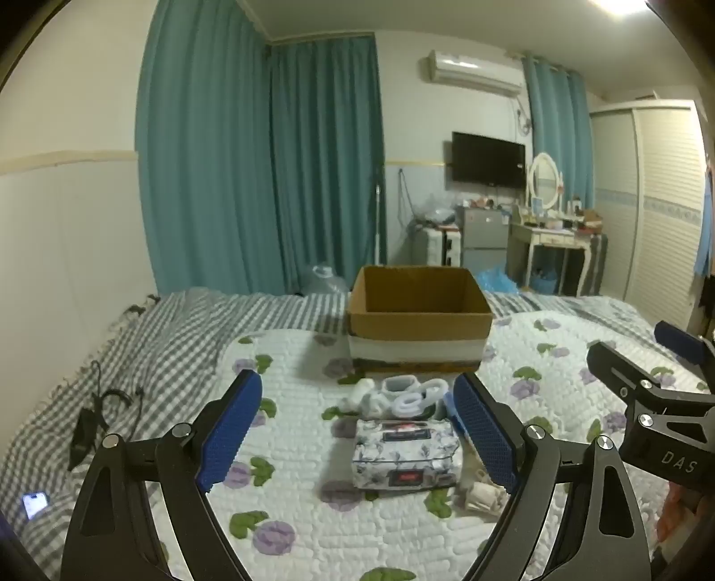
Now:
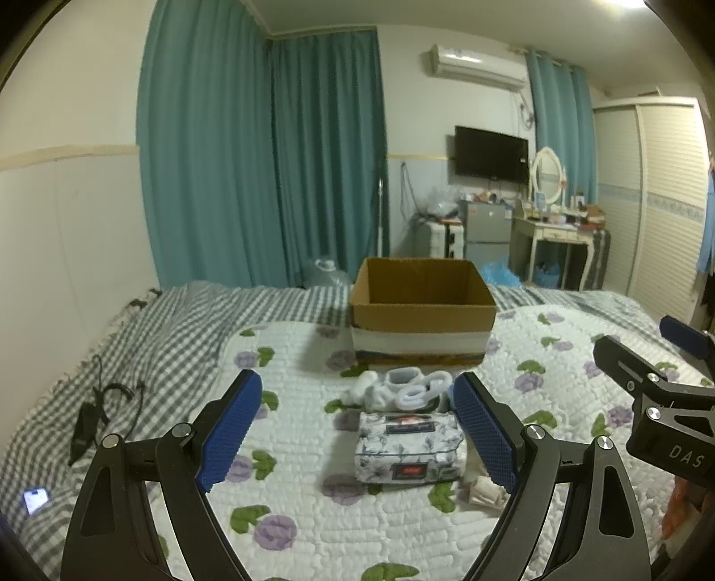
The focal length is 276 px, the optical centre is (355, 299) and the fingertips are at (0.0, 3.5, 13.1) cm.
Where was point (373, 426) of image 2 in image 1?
[370, 433]
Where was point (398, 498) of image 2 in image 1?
[395, 505]
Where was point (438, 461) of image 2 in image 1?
[434, 468]
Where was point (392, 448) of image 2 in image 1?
[388, 455]
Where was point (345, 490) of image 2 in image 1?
[342, 496]
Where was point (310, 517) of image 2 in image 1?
[309, 523]
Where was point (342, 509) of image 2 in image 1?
[339, 515]
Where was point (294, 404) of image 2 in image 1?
[292, 412]
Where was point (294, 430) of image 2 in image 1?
[292, 437]
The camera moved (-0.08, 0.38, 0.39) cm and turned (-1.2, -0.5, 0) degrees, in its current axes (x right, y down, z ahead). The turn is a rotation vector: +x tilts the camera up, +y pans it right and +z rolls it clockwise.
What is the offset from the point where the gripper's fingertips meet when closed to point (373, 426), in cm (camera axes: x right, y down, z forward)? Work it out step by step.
In image 1: (370, 433)
Lens distortion: small
Corrected for the turn = (370, 433) rotated by (1.2, 0.5, 0) degrees = (372, 426)
Disparity in x = 372 - 373 = -1 px, too small to triangulate
Depth by eye ≈ 26.9 cm
Right of the camera ≈ 2.0 cm
Down from the camera ≈ 13.4 cm
Offset = (right, down, depth) - fingertips = (2.0, 13.4, 26.9) - (0.0, 3.5, 13.1) = (2.0, 9.9, 13.8) cm
Between the fingers? no
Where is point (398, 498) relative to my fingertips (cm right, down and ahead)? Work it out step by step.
In image 1: (395, 505)
Lens distortion: too large to triangulate
Depth by eye ≈ 22.4 cm
Right of the camera ≈ 4.4 cm
Down from the camera ≈ 20.3 cm
Offset = (right, down, depth) - fingertips = (4.4, 20.3, 22.4) - (0.0, 3.5, 13.1) = (4.4, 16.8, 9.3) cm
Between the fingers? no
